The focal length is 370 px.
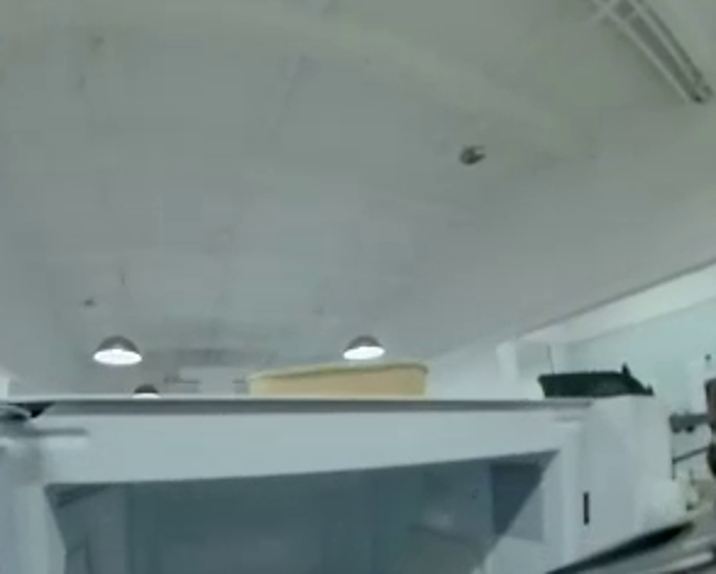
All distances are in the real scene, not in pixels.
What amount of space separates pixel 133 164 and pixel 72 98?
75.0cm

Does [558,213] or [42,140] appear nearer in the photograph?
[42,140]

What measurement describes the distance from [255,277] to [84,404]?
4522 millimetres

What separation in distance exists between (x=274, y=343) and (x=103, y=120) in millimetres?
3989

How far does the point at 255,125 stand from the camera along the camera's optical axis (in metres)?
3.023

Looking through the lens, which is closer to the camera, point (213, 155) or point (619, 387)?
point (619, 387)

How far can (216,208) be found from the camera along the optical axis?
11.674 ft

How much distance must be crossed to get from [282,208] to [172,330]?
102.03 inches

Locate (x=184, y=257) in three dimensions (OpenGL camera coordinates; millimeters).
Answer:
(-1883, 403, -3923)

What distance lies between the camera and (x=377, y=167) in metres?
3.614

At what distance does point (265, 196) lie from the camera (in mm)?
3619

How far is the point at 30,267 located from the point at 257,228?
2.552m

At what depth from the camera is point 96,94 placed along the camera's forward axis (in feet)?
7.743

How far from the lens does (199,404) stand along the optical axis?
0.130 meters

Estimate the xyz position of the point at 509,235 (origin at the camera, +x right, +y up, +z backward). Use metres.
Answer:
(1.614, 0.595, -4.087)

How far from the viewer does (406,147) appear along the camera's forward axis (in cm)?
347.6

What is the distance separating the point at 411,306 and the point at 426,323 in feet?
1.038

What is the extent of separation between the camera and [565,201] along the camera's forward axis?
3.671 metres

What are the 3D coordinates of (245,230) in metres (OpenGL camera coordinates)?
(-1.148, 0.623, -3.878)

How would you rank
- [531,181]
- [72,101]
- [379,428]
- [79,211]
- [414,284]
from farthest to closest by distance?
[414,284] → [531,181] → [79,211] → [72,101] → [379,428]

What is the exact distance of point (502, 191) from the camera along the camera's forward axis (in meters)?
4.033

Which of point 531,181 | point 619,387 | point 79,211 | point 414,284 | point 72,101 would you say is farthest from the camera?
point 414,284

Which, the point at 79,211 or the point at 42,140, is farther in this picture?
the point at 79,211
